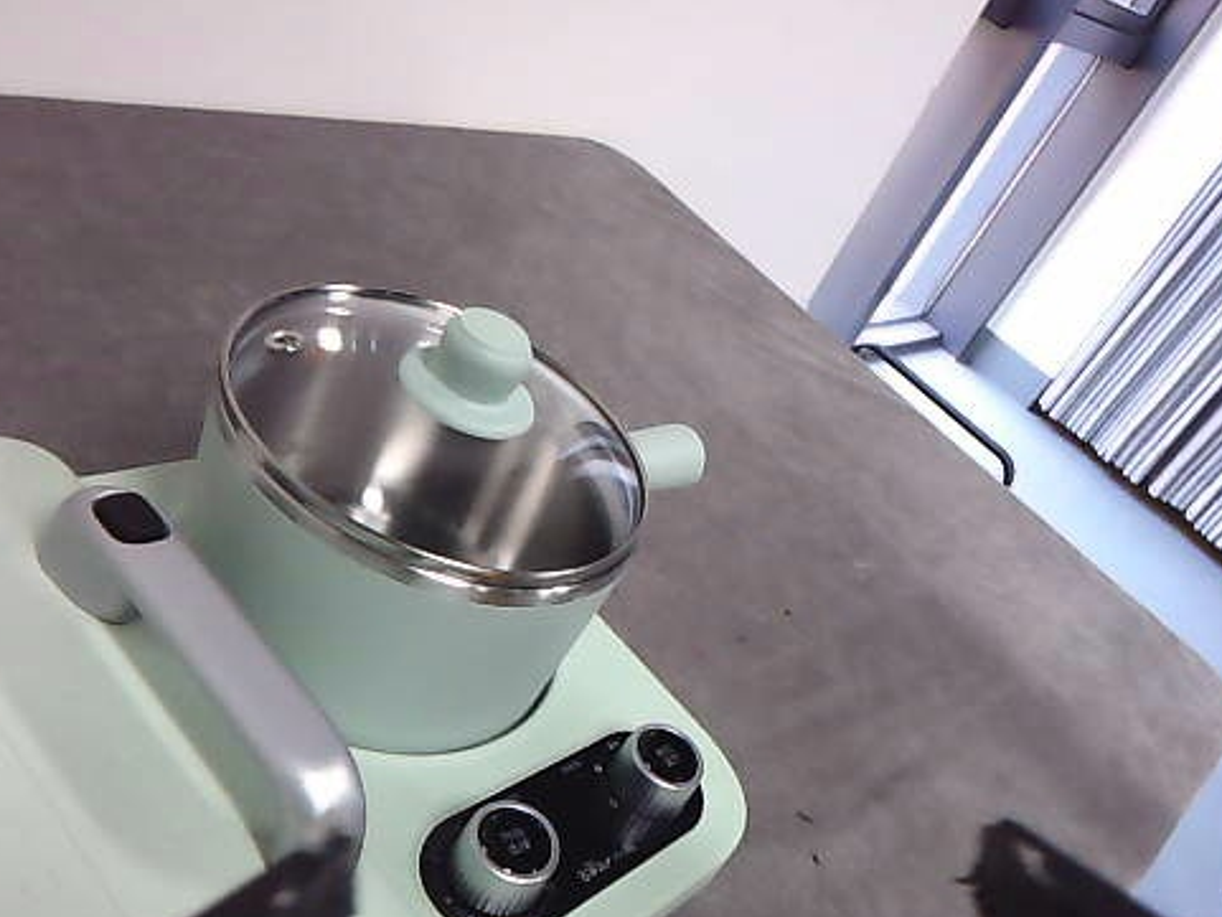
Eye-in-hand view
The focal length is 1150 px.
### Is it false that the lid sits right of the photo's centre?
Yes

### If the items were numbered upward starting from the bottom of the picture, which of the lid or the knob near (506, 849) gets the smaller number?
The knob

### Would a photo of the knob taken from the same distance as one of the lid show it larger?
No

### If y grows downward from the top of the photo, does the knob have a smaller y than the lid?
No

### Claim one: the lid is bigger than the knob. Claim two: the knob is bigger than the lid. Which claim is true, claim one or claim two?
Claim one

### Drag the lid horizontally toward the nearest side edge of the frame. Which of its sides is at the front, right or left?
Left

